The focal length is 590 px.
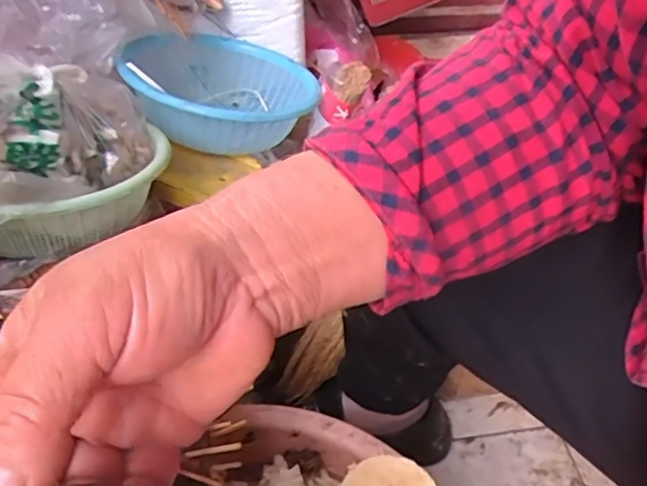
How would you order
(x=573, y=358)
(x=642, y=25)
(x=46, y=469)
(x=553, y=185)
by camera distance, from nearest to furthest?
(x=46, y=469) < (x=642, y=25) < (x=553, y=185) < (x=573, y=358)

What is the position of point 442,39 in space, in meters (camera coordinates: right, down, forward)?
(0.276, -0.472, 1.359)

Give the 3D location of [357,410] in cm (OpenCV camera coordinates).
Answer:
(3.6, 17.9, 62.4)

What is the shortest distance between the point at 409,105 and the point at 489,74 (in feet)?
0.141

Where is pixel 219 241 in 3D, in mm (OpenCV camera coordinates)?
(-36, -1, 201)

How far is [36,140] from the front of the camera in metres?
0.452

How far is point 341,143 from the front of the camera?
0.237 meters

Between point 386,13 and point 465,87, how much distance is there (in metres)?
0.598

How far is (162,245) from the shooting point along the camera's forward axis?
19.0 cm

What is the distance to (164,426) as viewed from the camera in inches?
8.79

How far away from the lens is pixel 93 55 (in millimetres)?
589

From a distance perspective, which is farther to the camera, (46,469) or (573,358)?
(573,358)

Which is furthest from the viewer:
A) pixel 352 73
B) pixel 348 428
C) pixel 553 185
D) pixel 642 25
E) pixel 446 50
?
pixel 446 50

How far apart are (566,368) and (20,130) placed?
0.420 metres

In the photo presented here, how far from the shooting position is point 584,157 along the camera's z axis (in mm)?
261

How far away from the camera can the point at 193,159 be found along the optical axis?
63.8cm

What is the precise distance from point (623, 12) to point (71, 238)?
424 millimetres

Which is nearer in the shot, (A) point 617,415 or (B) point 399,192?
(B) point 399,192

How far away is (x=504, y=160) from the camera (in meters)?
0.249

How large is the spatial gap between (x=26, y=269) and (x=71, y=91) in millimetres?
152

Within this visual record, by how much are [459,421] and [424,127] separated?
562mm

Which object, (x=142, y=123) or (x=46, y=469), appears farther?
(x=142, y=123)

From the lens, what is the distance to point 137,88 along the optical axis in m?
0.568
